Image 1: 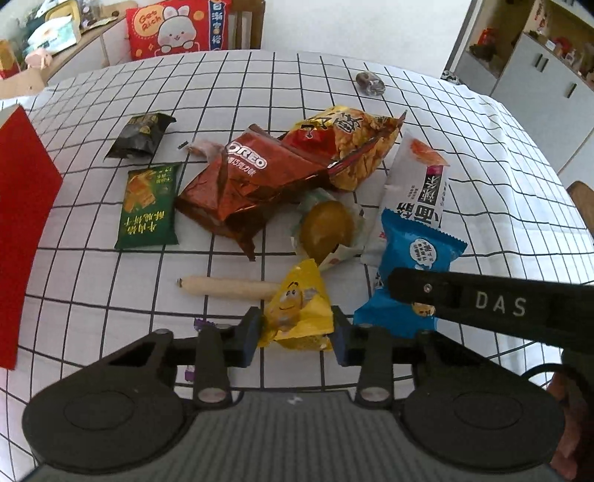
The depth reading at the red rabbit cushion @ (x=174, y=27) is 61.1 cm.
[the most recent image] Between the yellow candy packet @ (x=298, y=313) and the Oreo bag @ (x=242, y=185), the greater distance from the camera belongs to the Oreo bag.
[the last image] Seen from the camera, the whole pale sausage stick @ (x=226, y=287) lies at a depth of 17.7 cm.
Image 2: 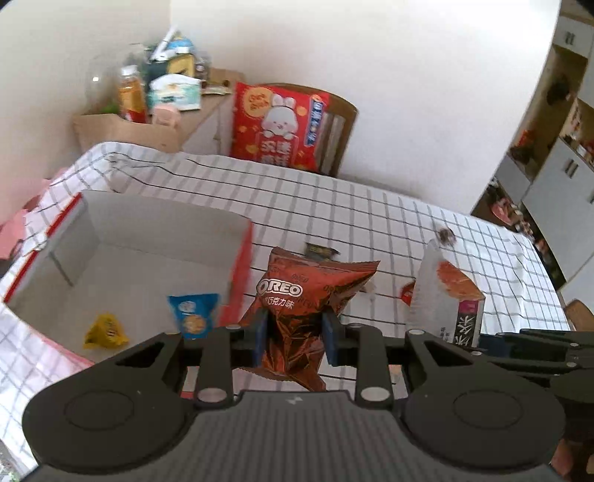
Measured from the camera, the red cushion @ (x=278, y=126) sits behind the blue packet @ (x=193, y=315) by 65.7 cm.
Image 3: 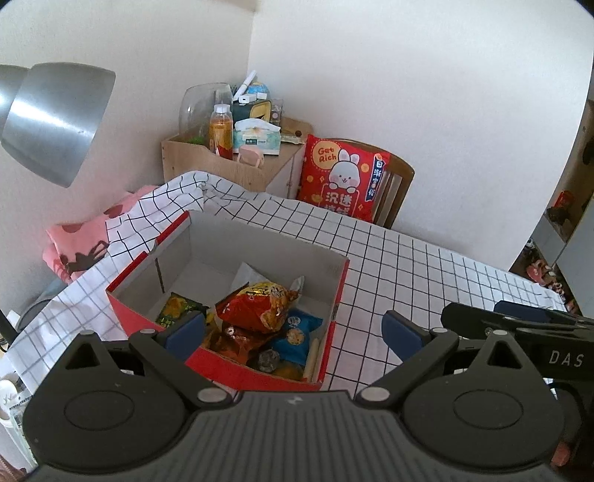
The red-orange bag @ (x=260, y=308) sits 35.3 cm from the camera.
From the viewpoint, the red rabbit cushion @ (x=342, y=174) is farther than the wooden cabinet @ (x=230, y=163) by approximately 39.1 cm.
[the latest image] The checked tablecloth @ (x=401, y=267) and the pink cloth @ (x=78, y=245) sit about 69.8 cm from each other.
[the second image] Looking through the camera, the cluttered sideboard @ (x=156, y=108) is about 58.8 cm away.
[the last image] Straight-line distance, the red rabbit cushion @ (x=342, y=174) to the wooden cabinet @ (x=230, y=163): 53.8 cm.
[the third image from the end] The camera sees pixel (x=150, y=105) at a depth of 28.2 cm.
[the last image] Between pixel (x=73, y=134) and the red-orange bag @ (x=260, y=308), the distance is 29.5 cm.
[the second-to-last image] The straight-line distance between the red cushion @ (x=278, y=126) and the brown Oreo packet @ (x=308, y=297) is 95.7 cm.
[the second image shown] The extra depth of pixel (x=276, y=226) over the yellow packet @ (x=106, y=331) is 20.5 cm.
